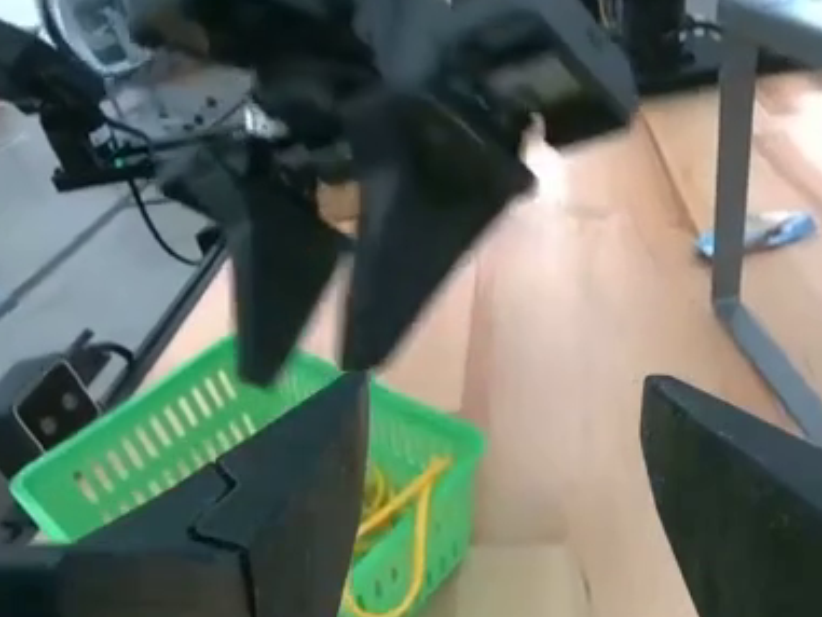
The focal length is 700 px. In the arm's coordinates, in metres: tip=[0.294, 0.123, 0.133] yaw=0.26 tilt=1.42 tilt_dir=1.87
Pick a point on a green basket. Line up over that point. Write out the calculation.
Green basket: at (177, 441)
Spot straight below the gripper: below the picture
Gap right in the picture ~ -0.156 m
Gap up in the picture ~ 0.144 m
Picture right, in the arm's axes = (cos(yaw), sin(yaw)) = (cos(0.26), sin(0.26)) = (0.966, 0.257)
Picture up, in the arm's axes = (-sin(yaw), cos(yaw)) = (-0.257, 0.966)
Move = gap right * picture right + gap up * picture up = -0.156 * (0.966, 0.257) + 0.144 * (-0.257, 0.966) = (-0.188, 0.099) m
New position = tip + move = (0.294, 0.123) + (-0.188, 0.099) = (0.106, 0.222) m
Length of the move = sqrt((-0.188)**2 + 0.099**2) = 0.212 m
Lined up before the move (within 0.02 m)? 0.212 >= 0.02, so no
